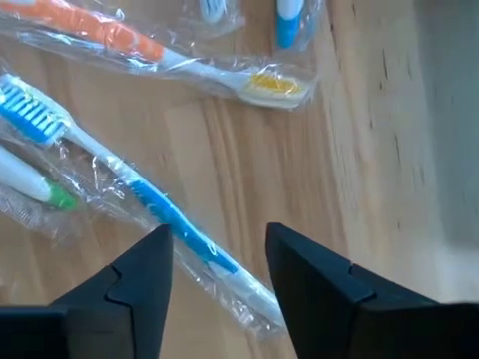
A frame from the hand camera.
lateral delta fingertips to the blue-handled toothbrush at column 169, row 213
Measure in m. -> Just about 0.021 m left.
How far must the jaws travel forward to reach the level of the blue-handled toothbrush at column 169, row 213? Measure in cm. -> 3.1 cm more.
